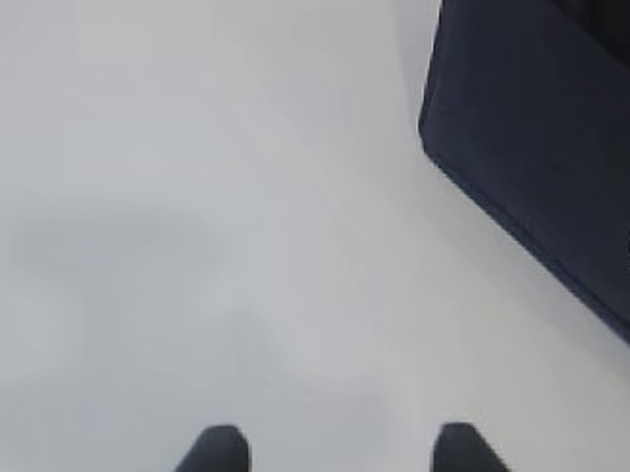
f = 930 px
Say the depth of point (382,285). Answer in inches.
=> 11.7 inches.
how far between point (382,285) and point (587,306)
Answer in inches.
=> 2.5 inches.
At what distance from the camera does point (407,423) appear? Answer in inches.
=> 10.4 inches.
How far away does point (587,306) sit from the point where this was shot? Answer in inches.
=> 11.3 inches.
